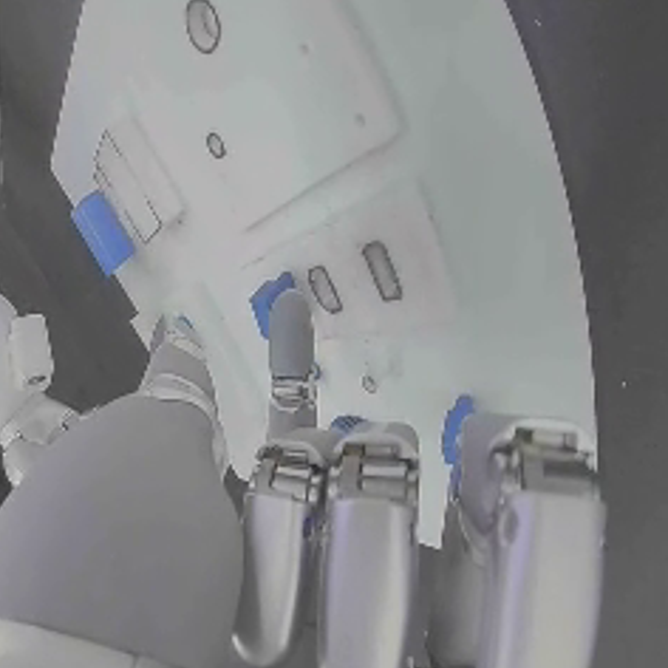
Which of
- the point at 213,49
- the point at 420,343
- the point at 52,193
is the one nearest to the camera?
the point at 213,49

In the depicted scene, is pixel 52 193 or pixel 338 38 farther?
pixel 52 193

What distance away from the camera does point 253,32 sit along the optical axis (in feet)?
0.471

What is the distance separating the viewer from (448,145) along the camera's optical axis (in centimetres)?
14.0

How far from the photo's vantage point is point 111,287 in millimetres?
401

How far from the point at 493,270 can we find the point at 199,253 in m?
0.192

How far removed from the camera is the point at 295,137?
0.533 feet

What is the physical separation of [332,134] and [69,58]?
0.236 meters

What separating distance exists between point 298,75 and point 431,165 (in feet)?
0.194

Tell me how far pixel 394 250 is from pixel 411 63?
6.1 centimetres

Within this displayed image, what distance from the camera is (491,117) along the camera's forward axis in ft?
0.417

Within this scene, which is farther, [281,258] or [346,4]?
[281,258]

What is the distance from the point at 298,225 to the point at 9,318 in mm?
246

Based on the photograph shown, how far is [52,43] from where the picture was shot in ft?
0.730

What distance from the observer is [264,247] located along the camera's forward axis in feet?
0.718

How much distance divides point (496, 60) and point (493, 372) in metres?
0.105

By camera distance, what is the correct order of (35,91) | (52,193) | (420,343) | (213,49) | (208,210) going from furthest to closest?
(52,193)
(35,91)
(208,210)
(420,343)
(213,49)

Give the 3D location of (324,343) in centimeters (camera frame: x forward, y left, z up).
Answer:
(23.6, 0.6, -0.5)

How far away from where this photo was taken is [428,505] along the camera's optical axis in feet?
0.825

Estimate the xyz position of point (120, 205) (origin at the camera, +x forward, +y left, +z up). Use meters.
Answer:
(0.254, 0.157, 0.084)

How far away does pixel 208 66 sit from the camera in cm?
16.3

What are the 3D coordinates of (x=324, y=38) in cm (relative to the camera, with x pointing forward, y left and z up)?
(13.3, -0.2, 8.9)

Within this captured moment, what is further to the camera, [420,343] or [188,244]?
[188,244]
